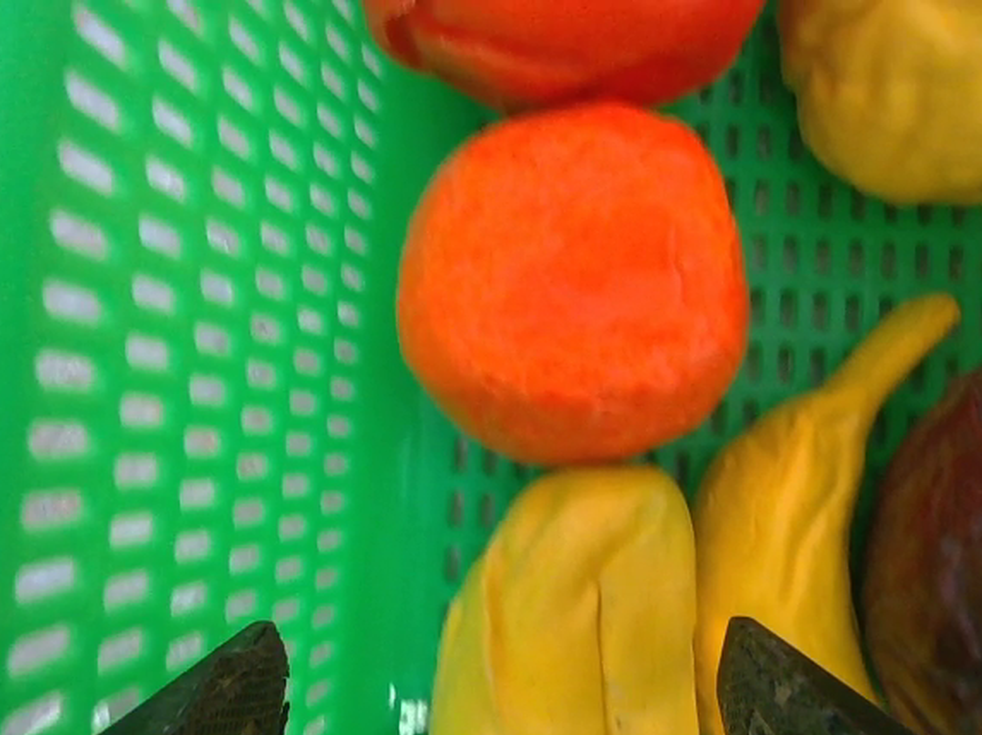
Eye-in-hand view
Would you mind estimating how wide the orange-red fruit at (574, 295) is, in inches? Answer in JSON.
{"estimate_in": 2.1}
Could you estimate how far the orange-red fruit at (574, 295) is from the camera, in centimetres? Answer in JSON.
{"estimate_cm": 10.0}
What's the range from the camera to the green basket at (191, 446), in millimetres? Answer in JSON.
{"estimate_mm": 89}
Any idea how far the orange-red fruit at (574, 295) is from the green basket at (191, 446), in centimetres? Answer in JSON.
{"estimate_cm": 5.8}
